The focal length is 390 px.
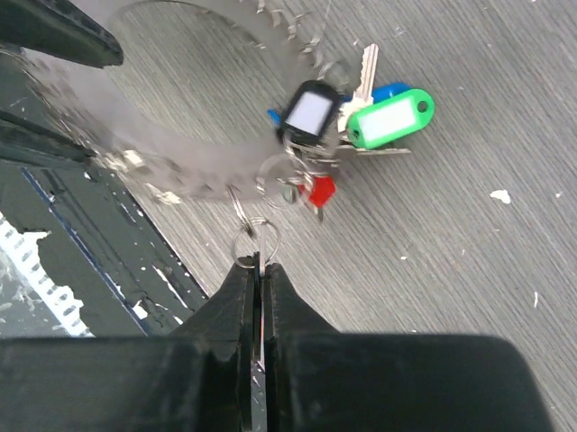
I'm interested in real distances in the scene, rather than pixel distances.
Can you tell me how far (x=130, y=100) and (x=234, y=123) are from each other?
7.3 cm

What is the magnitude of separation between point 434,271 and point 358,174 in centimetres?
7.4

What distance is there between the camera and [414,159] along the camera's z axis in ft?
0.737

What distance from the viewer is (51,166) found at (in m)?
0.116

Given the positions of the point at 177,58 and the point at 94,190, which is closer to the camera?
the point at 177,58

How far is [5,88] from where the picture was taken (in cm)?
26.6

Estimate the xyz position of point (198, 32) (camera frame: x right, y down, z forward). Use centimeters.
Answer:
(-5.4, -11.0, 23.1)

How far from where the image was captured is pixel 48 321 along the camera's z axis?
0.307 m

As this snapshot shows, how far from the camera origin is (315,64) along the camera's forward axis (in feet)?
0.730

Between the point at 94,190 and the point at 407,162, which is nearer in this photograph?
the point at 407,162

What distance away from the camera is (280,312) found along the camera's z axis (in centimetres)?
9.0

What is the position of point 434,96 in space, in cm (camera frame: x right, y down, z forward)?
(7.8, -6.4, 21.5)

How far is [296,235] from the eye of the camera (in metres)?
0.250

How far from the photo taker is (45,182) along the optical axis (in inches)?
11.02

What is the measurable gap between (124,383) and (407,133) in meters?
0.194

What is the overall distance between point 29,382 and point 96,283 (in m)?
0.289

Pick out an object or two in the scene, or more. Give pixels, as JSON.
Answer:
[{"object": "keyring", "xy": [161, 162]}, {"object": "small split ring", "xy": [256, 241]}]

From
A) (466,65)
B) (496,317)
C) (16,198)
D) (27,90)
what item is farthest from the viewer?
(16,198)
